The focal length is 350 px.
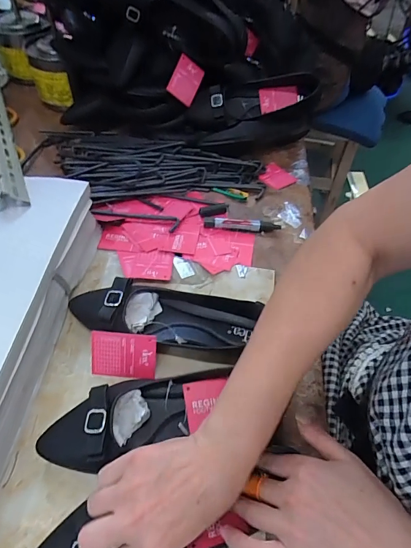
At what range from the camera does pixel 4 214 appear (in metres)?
0.437

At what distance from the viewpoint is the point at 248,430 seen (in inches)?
11.17

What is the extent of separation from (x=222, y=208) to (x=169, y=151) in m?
0.160

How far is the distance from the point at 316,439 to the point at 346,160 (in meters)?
1.267

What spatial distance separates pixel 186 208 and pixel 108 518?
435 mm

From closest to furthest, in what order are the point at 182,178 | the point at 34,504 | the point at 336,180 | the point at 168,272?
the point at 34,504 < the point at 168,272 < the point at 182,178 < the point at 336,180

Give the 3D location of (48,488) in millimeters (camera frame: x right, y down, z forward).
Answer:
(-151, 206, 339)

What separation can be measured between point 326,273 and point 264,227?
0.893 ft

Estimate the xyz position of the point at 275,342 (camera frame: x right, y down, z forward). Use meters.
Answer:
(0.058, 0.057, 0.295)

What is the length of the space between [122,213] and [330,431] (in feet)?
1.399

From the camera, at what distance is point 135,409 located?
366 mm

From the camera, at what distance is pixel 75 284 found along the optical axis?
0.467 m

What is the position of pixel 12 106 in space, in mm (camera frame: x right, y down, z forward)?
(-419, -364, 765)

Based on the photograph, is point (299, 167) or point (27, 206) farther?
point (299, 167)

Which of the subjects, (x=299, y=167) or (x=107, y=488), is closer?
(x=107, y=488)

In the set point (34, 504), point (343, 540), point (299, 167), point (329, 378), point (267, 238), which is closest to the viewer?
point (343, 540)

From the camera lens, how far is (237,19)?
660mm

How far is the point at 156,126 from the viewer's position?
0.690 metres

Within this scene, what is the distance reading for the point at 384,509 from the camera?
25.1cm

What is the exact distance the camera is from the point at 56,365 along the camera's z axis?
41.7cm

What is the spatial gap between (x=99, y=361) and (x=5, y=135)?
401 mm

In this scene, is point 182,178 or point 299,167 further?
point 299,167

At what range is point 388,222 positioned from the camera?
0.283m
